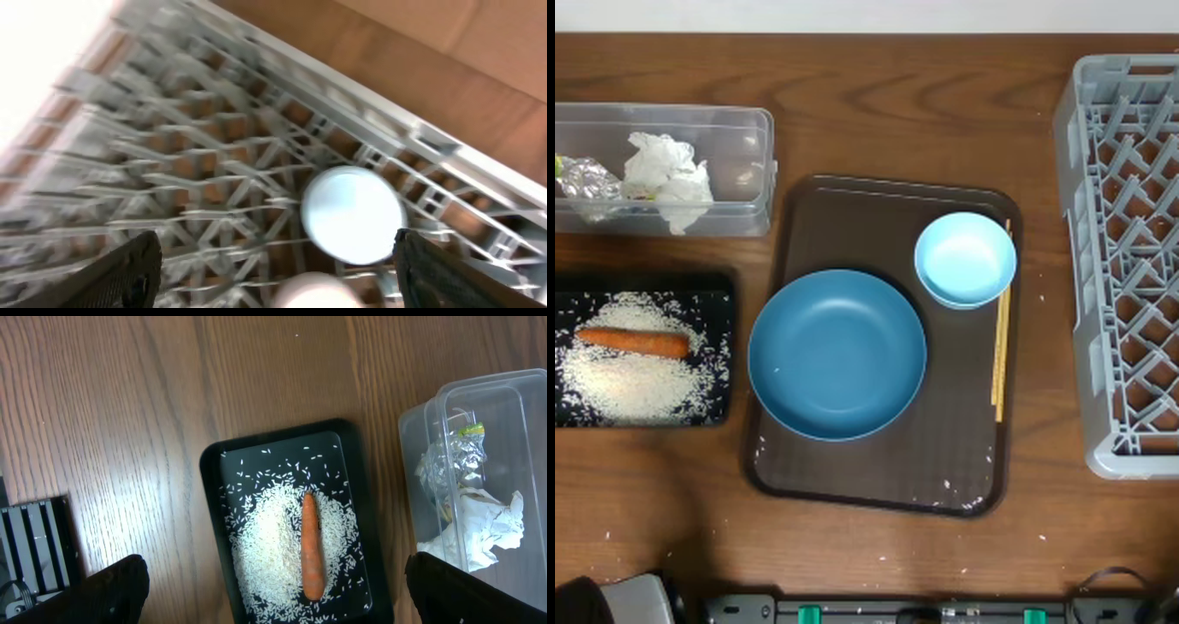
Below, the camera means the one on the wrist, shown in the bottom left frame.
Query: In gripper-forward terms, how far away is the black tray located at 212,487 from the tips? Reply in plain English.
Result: About 231 mm along the axis.
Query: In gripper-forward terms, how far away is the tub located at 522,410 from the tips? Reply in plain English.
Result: Estimated 249 mm.
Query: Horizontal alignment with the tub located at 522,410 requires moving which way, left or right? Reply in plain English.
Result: Easy: right.
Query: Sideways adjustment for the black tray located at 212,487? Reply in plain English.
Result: Best guess: 79 mm to the left.
